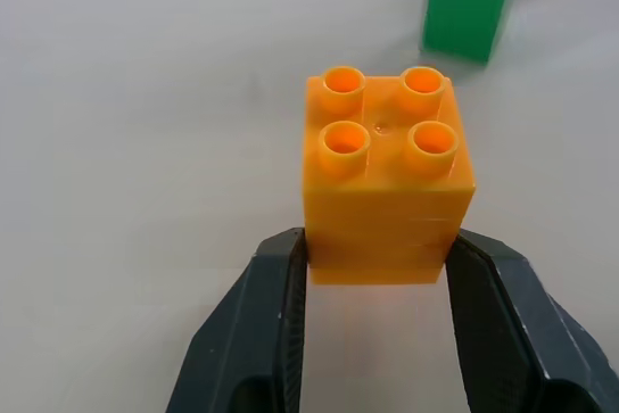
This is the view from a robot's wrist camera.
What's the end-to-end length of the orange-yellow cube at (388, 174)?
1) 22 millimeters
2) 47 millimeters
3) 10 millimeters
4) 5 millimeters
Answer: 2
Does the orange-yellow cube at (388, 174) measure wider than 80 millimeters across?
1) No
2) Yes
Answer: 1
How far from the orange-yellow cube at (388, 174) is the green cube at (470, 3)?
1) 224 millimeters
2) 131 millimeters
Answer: 2
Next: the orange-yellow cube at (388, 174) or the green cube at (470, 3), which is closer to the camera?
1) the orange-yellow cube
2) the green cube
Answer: 1
